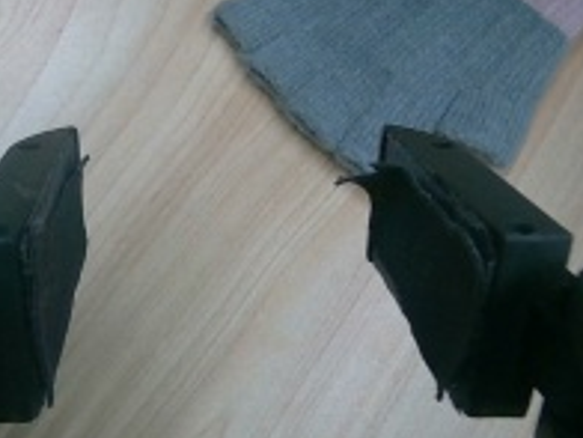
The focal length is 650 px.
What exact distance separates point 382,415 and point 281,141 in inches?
3.83

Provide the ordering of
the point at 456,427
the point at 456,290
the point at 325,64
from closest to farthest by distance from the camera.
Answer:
the point at 456,290 < the point at 456,427 < the point at 325,64

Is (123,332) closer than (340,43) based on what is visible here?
Yes

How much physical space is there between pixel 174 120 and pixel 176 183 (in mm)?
24

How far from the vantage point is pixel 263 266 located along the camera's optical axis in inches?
8.55

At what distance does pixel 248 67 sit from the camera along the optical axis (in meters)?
0.24

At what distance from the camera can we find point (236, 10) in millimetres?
238

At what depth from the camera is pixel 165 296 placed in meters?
0.20

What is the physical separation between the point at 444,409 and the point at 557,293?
0.15 metres

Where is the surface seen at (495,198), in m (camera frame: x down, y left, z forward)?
(-0.003, -0.026, 0.090)

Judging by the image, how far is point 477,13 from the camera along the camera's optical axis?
27.1 centimetres

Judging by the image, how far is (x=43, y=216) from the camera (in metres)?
0.08

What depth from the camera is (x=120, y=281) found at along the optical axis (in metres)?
0.20

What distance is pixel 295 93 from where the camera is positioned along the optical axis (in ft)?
0.76

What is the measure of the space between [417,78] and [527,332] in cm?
17.9

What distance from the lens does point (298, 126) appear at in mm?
235

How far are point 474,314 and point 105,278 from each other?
5.58 inches

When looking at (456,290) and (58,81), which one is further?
(58,81)

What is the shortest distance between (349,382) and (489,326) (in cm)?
13.5

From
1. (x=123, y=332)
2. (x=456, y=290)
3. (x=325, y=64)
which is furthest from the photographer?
(x=325, y=64)

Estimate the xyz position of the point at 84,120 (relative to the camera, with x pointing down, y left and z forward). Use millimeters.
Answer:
(-34, 71, 214)

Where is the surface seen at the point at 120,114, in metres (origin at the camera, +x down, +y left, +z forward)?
(-0.036, 0.060, 0.219)
